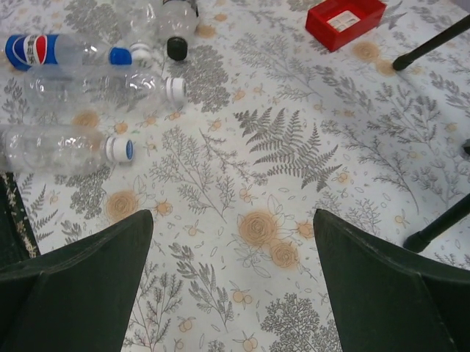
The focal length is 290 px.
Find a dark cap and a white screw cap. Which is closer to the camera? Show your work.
Dark cap: at (177, 45), depth ≈ 41.1 cm
White screw cap: at (120, 148), depth ≈ 34.7 cm
Comparison: 34.7 < 41.1
Answer: white screw cap
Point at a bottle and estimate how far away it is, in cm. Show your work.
Location: (57, 149)
Edges: (66, 125), (66, 174)
Span in the image = 174 − 125 = 49 px
Physical span ≈ 6.1 cm
Distance = focal length × physical span ÷ span in the image = 290 × 6.1 ÷ 49 = 36.1 cm
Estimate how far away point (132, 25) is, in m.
0.465
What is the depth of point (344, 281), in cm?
10.8
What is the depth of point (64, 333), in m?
0.074
